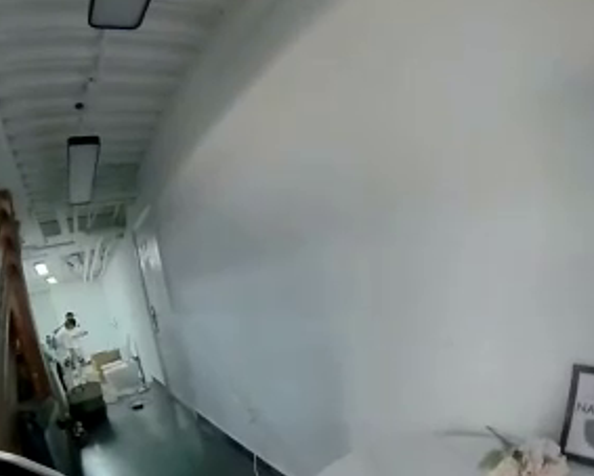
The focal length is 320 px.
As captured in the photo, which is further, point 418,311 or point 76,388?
point 76,388

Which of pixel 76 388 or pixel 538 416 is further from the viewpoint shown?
pixel 76 388

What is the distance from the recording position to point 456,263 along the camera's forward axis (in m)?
0.79

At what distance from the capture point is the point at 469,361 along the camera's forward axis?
74.0 cm

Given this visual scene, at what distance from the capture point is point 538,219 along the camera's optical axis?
2.095 feet

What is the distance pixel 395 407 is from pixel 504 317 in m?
0.46

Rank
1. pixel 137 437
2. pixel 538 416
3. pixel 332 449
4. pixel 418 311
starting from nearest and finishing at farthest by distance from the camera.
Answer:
pixel 538 416
pixel 418 311
pixel 332 449
pixel 137 437

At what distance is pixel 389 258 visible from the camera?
37.40 inches

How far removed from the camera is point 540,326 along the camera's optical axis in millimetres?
615

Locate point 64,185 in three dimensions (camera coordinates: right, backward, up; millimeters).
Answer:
(-2364, -2918, 693)

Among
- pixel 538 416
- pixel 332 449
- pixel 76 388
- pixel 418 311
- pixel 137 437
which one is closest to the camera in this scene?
pixel 538 416

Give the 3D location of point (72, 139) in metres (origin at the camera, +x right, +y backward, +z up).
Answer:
(-1.369, -1.793, 0.712)

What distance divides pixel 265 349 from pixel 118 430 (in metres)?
2.20

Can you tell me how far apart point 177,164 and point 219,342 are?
4.330 feet

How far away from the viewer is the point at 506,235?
2.271ft

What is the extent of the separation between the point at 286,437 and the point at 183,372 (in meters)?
1.74

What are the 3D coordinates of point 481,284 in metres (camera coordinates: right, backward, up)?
(0.453, -0.734, -0.090)

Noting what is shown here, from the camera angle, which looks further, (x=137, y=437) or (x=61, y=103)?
(x=137, y=437)

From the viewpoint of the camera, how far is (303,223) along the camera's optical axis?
125.3 centimetres

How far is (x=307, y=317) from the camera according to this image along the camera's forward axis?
1.26 metres

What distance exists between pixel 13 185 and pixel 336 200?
2704mm

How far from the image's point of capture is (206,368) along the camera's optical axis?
7.255 feet

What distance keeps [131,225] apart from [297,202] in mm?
3175
